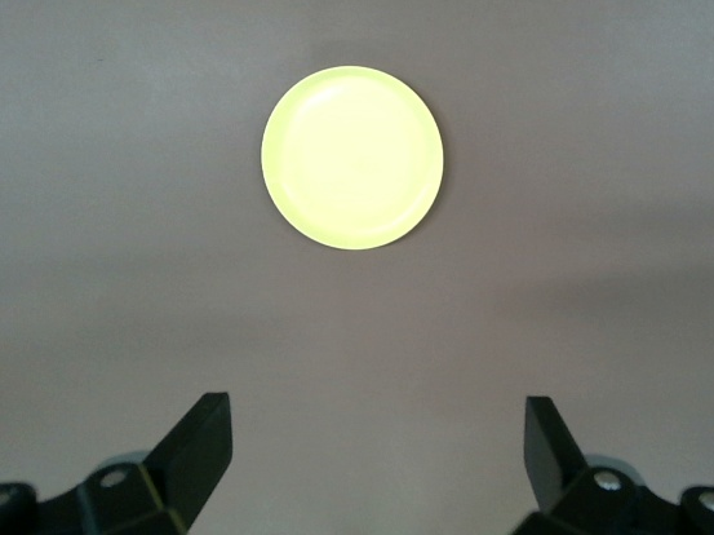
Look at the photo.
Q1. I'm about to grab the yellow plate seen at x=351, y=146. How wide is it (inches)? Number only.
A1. 7.3

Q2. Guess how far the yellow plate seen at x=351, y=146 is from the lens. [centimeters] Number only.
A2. 51.6

